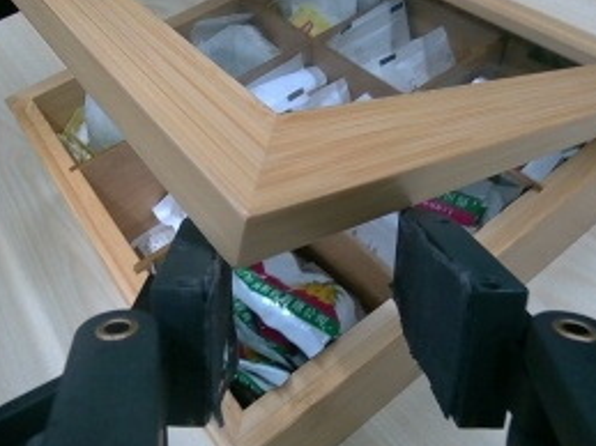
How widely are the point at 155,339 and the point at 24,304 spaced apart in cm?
24.5

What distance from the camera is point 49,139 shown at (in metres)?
0.237

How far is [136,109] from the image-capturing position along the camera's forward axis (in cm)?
9.1

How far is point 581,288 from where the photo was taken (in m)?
0.252

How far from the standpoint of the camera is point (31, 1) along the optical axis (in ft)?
0.469

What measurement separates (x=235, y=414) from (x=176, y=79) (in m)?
0.101

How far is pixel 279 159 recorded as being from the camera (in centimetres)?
8.5

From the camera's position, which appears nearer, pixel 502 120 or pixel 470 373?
pixel 470 373

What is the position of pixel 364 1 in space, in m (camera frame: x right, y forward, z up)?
(0.040, 0.300, 0.134)

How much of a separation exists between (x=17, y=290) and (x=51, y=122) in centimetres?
9.6

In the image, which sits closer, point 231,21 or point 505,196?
point 505,196

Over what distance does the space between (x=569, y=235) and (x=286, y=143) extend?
0.674ft

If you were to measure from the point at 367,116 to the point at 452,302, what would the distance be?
4.4 centimetres

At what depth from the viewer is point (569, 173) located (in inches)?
7.85

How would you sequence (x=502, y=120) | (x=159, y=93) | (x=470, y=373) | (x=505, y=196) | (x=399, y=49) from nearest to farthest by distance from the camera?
(x=470, y=373)
(x=159, y=93)
(x=502, y=120)
(x=505, y=196)
(x=399, y=49)

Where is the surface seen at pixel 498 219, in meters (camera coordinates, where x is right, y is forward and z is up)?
(0.073, 0.188, 0.001)

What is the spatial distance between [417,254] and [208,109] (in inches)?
1.82

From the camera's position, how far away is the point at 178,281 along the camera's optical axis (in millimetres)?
68

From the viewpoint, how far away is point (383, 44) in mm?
286

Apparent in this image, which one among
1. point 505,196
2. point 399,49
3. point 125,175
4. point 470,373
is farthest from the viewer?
point 399,49

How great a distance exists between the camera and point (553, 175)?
0.654ft

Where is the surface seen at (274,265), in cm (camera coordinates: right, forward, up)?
(-0.9, 19.6, -1.7)

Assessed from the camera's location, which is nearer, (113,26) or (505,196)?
(113,26)
